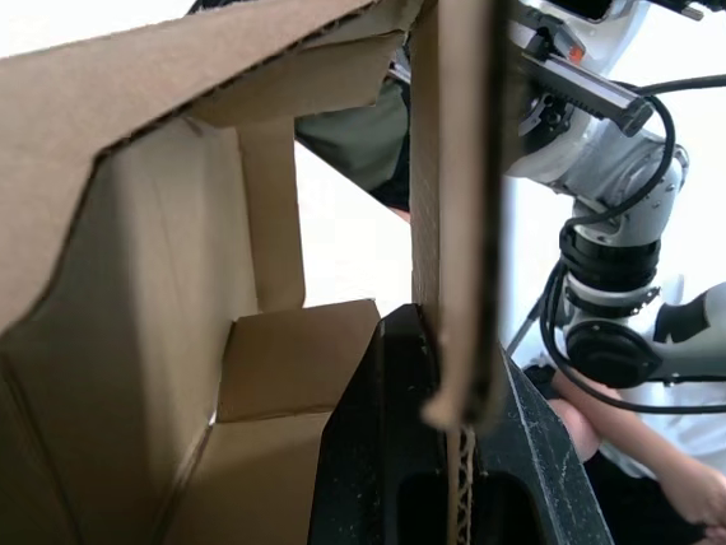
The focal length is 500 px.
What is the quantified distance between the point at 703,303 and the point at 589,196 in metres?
0.111

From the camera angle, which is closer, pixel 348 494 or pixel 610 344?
pixel 348 494

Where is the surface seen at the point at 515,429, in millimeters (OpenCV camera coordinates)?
(20, 21, 65)

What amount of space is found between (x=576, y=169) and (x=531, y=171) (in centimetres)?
2.4

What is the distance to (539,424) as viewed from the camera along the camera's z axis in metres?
0.068

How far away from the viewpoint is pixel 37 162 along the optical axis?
2.18 inches

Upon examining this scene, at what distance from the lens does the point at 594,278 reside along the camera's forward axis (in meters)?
0.325

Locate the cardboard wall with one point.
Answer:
(455, 229)

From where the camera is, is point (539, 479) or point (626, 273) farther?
point (626, 273)

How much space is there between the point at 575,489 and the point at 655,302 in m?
0.326

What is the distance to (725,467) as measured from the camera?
0.901 m

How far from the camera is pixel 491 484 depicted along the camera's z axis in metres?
0.060

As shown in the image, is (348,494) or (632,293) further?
(632,293)

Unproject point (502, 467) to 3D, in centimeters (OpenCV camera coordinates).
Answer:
(1.7, 2.4, 6.0)

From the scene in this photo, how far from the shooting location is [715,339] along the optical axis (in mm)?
301

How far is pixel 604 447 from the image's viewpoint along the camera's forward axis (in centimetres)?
93.2

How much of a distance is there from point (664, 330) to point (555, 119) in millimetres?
182

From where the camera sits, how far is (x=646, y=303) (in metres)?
0.332
